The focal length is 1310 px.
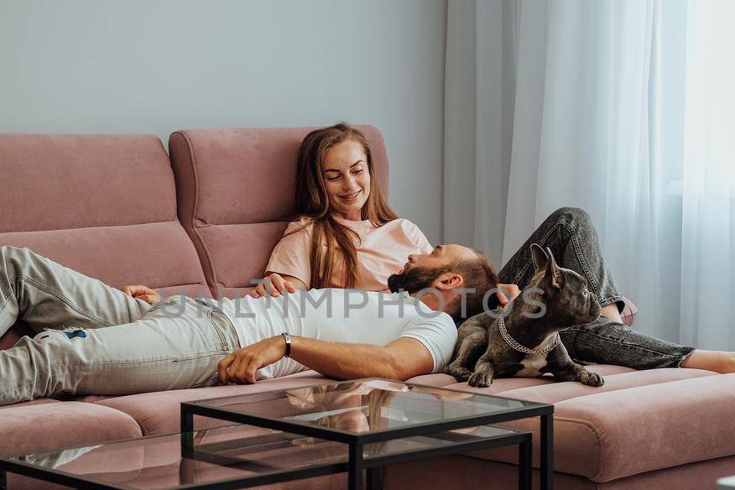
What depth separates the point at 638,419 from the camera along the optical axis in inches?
116

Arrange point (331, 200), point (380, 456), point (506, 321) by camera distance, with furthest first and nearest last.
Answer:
1. point (331, 200)
2. point (506, 321)
3. point (380, 456)

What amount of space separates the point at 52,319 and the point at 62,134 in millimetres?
632

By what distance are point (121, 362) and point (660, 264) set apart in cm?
212

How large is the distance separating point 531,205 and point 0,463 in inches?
115

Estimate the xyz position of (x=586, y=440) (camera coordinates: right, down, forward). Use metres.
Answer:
(0.48, 0.43, 2.88)

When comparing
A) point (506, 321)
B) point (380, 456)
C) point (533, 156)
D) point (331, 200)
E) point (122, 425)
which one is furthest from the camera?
point (533, 156)

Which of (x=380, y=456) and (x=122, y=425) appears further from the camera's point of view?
(x=122, y=425)

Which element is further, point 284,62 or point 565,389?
point 284,62

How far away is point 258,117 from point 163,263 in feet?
3.33

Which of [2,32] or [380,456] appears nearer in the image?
[380,456]

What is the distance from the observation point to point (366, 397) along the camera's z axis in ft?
8.92

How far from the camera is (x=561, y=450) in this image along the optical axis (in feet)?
9.63

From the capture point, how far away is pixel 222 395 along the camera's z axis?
3110 mm

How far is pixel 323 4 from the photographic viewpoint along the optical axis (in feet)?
15.6

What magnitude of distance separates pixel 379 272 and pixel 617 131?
1.17m

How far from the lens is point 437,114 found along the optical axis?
5.15 metres

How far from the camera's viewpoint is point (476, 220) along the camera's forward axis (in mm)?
5053

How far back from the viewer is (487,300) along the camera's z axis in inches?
143

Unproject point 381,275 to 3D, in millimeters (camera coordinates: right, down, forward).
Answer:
(42, 93, 3969)

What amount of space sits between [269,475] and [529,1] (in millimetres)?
3033

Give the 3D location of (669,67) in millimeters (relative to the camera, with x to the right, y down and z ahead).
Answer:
(1032, -604, 4516)

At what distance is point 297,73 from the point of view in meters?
4.66
